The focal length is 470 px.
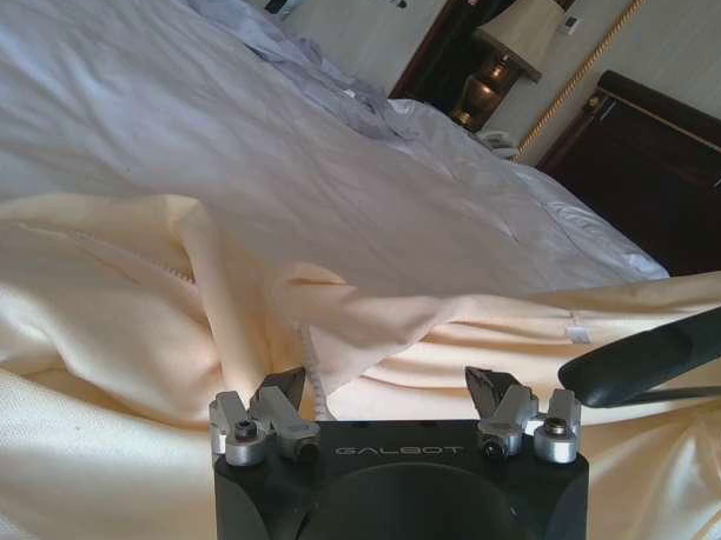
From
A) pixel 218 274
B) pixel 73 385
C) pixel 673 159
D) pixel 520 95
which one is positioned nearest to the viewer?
pixel 73 385

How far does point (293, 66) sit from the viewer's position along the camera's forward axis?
1.037 meters

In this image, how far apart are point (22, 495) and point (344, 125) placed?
3.130ft

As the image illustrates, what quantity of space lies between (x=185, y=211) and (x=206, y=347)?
11.3 cm

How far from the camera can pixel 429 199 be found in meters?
0.882

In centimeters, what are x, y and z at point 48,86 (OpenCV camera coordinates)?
(-28.6, -16.8, 42.3)

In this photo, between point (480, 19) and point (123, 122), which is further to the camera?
point (480, 19)

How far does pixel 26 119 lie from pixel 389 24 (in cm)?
352.9

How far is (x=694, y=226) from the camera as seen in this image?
1706 mm

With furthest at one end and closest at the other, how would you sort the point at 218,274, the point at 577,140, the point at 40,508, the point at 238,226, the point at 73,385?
the point at 577,140, the point at 238,226, the point at 218,274, the point at 73,385, the point at 40,508

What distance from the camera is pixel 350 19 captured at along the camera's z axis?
3332 mm

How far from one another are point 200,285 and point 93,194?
15.7 centimetres

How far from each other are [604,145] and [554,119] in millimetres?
397

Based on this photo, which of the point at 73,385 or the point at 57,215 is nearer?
the point at 73,385

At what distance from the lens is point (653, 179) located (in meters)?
1.865

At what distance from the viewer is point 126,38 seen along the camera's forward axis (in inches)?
25.28

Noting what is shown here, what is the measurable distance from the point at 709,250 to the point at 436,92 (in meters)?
2.444

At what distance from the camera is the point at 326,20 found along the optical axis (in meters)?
3.290

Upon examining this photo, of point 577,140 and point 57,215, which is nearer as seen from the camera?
point 57,215

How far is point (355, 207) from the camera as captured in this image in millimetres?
640

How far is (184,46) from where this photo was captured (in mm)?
773

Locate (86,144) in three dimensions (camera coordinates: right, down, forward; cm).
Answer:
(-24.0, -11.0, 40.5)

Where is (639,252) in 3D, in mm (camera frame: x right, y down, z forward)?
(987, -62, 1635)
